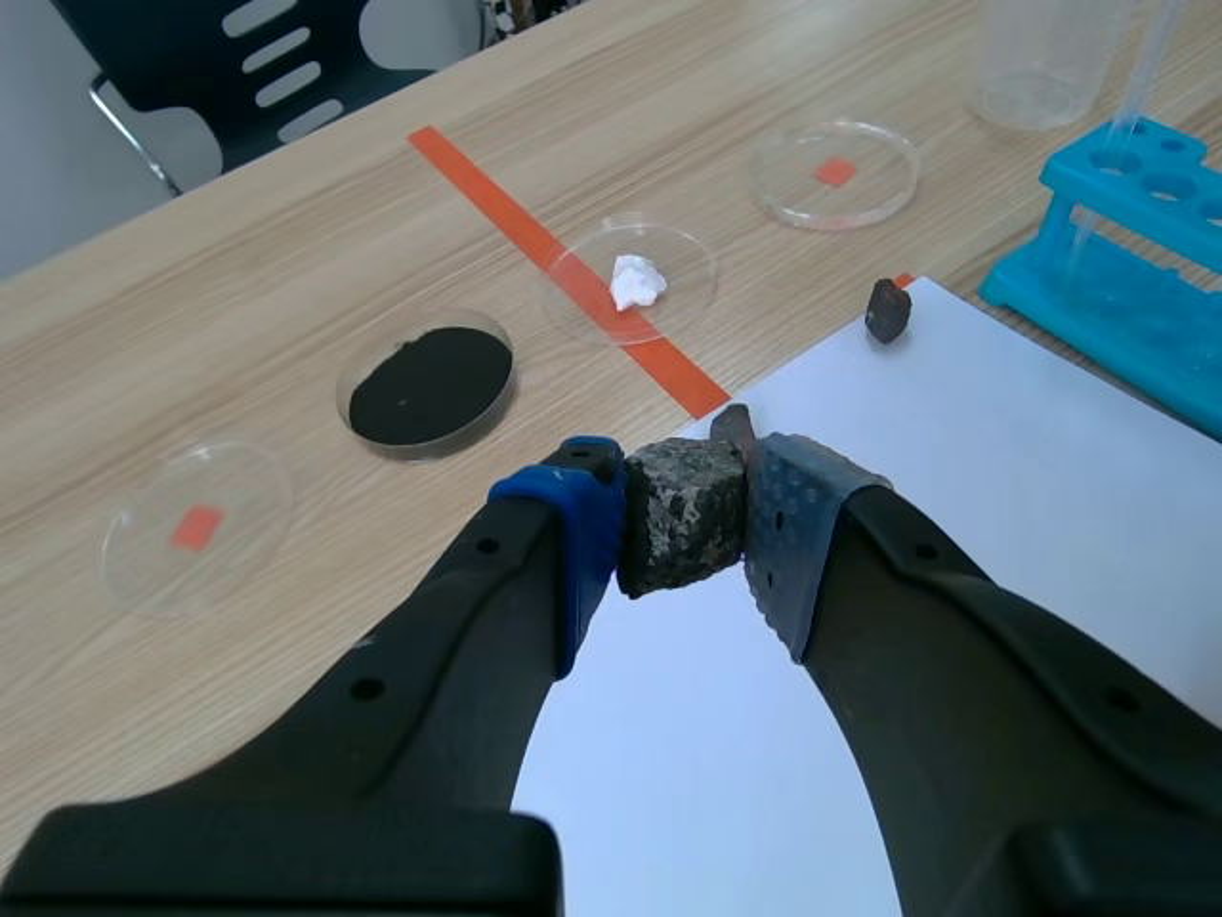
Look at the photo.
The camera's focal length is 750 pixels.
Can you estimate how wide the dark grey mineral at [678, 522] actually is? roughly 0.024 m
